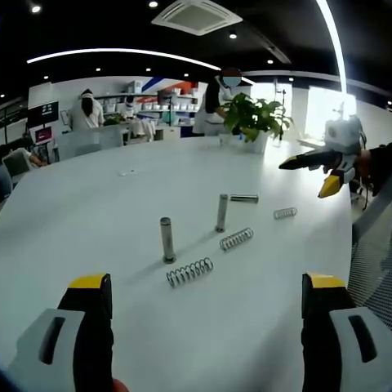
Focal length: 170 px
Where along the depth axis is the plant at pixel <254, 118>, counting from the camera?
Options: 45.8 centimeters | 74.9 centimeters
74.9 centimeters

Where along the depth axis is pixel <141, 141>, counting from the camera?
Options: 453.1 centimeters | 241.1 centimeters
241.1 centimeters

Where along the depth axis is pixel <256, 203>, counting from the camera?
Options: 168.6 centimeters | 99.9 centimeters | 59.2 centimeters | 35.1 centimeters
35.1 centimeters

